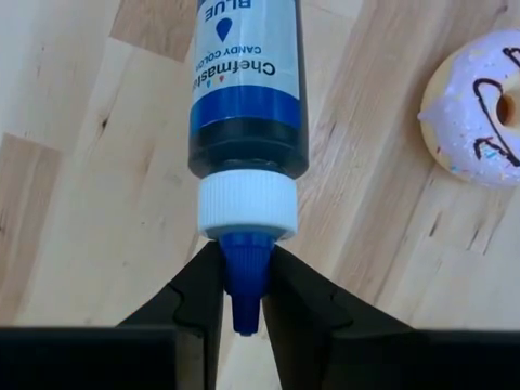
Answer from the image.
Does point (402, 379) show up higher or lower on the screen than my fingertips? In the photo, point (402, 379) appears lower than the fingertips.
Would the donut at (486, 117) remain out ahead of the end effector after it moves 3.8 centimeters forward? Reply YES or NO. YES
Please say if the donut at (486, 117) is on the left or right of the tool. The donut at (486, 117)? right.
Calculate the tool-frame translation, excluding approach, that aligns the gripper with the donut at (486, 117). It's 0.135 meters right and 0.031 meters up in the gripper's frame.
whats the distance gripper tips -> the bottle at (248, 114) My estimate: 0.044 meters.
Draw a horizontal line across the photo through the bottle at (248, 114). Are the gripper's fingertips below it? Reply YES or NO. YES.
